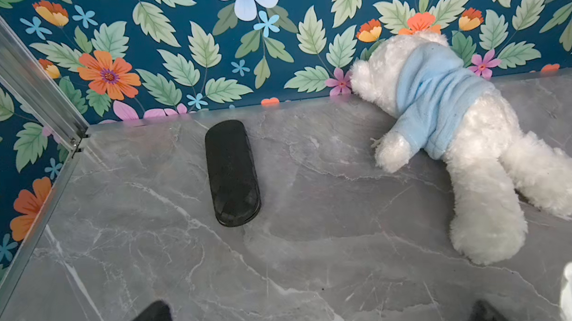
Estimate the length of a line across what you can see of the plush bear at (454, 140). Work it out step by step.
True size ≈ 25.3 cm
Opposite edges: (371, 54), (521, 209)
Size in pixels = √((521 − 371)² + (209 − 54)²) = 216 px
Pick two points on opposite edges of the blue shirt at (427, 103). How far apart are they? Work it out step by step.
True size ≈ 11.2 cm
Opposite edges: (402, 134), (462, 62)
Size in pixels = √((462 − 402)² + (134 − 62)²) = 94 px
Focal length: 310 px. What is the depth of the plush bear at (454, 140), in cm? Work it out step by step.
Depth = focal length × true size / size in pixels = 310 × 25.3 / 216 = 36.3 cm
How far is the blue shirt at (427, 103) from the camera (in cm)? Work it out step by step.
Depth = focal length × true size / size in pixels = 310 × 11.2 / 94 = 36.9 cm
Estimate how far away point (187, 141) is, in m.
0.50
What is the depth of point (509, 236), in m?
0.32
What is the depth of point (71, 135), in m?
0.52
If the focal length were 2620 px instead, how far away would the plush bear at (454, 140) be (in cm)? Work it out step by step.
Depth = focal length × true size / size in pixels = 2620 × 25.3 / 216 = 306.9 cm
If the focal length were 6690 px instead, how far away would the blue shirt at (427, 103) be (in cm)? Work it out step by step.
Depth = focal length × true size / size in pixels = 6690 × 11.2 / 94 = 797.1 cm
